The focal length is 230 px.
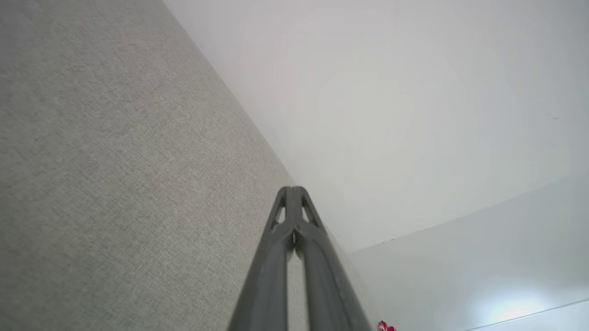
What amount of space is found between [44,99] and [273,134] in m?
0.51

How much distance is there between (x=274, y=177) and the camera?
1.192ft

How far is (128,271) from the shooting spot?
0.483 ft

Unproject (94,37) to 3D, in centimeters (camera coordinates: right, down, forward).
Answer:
(-18.8, -11.1, 20.4)

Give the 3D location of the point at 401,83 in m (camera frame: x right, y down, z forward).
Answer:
(0.257, -0.172, 0.538)

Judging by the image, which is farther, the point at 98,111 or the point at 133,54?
the point at 133,54

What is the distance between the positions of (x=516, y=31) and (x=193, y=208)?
0.67 m

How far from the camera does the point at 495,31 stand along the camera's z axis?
1.470 feet

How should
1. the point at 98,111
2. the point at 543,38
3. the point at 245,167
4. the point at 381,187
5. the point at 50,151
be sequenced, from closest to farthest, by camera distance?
the point at 50,151 < the point at 98,111 < the point at 245,167 < the point at 543,38 < the point at 381,187

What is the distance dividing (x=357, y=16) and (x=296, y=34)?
5.32 inches

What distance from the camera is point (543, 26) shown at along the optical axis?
0.43 metres

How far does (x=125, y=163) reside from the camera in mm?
176

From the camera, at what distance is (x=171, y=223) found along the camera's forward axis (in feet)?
0.61

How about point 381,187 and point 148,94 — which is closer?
point 148,94

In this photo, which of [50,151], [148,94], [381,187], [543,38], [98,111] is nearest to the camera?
[50,151]

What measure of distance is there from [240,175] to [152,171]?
11.3 cm

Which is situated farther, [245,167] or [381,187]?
[381,187]

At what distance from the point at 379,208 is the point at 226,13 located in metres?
0.70

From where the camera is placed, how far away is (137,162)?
184 millimetres

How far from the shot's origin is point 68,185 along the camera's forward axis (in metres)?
0.14

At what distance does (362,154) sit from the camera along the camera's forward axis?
0.65m

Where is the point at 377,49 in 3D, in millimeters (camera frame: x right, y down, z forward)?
(187, -239, 506)

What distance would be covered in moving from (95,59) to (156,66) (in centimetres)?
6.8
